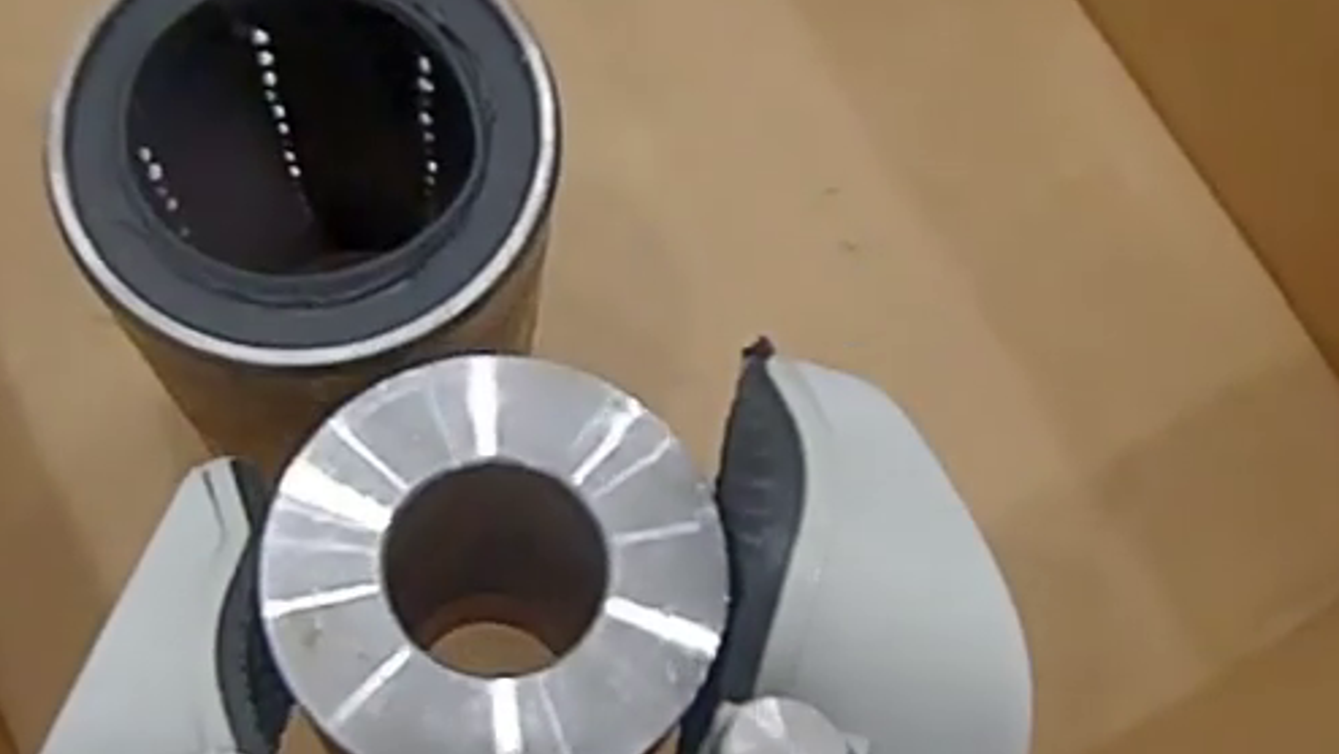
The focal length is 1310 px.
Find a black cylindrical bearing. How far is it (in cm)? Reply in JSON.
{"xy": [313, 117], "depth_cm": 14.1}
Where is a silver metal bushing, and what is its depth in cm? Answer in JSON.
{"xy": [467, 725], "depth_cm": 10.2}
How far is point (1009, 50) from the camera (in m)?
0.207
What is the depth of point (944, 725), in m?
0.096
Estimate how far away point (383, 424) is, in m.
0.111
